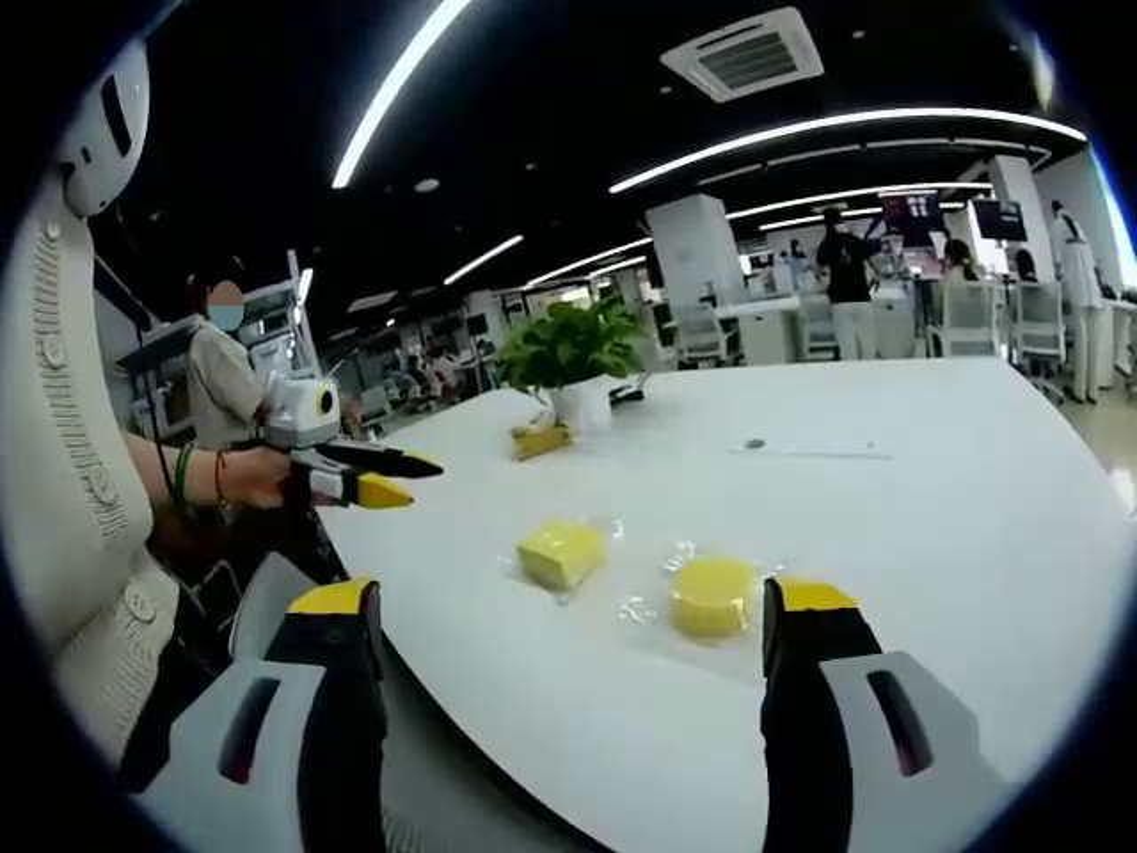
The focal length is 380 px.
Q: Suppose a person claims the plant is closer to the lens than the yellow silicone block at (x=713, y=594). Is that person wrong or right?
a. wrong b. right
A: a
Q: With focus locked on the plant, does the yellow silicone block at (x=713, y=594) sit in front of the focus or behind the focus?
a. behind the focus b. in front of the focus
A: b
